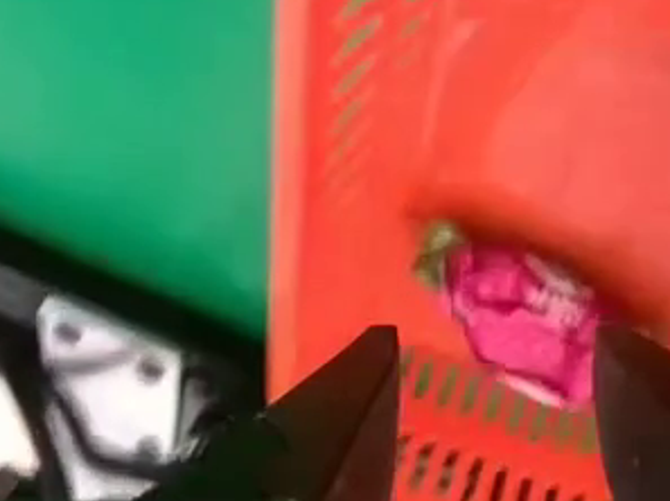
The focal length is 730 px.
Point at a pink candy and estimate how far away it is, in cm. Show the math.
Position in the image: (522, 312)
Endpoints: (491, 374), (547, 261)
Size in pixels = sqrt((547 - 491)^2 + (374 - 261)^2) = 126 px
Real size: about 3.3 cm
Distance from the camera = focal length * real size / size in pixels = 730 * 3.3 / 126 = 19.1 cm
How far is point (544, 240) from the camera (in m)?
0.184
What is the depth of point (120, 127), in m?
0.208
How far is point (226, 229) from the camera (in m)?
0.222
